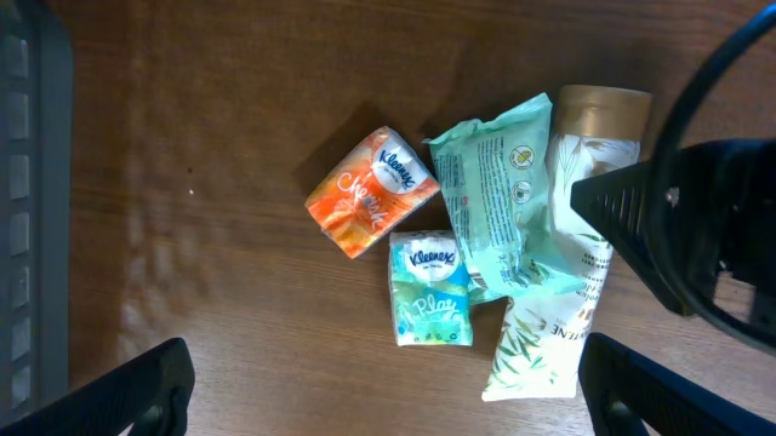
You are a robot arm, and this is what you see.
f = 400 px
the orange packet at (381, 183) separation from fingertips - 16 centimetres
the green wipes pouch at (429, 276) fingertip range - 16 centimetres
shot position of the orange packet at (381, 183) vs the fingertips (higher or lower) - higher
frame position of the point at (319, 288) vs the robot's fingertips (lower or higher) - higher
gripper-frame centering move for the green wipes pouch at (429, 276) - right: 3 centimetres; down: 7 centimetres
